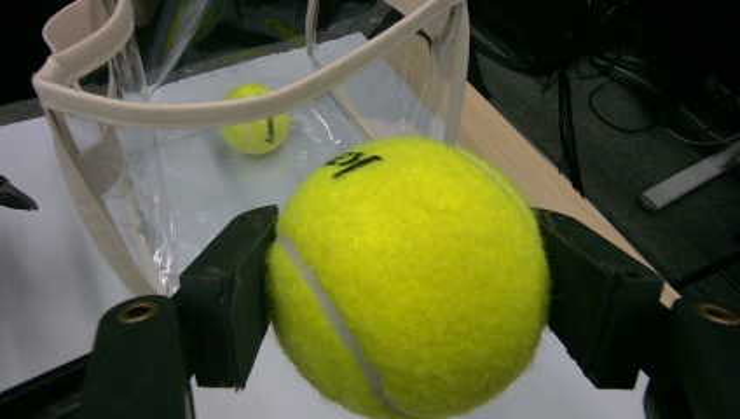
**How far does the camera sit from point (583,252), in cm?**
7.5 cm.

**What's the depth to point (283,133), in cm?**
I'd estimate 37.0 cm.

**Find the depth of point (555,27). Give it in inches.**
Approximately 55.6 in.

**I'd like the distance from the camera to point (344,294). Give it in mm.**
I'd estimate 68 mm.

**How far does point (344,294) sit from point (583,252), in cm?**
About 4.8 cm, straight-line.

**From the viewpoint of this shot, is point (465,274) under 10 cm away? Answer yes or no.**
yes

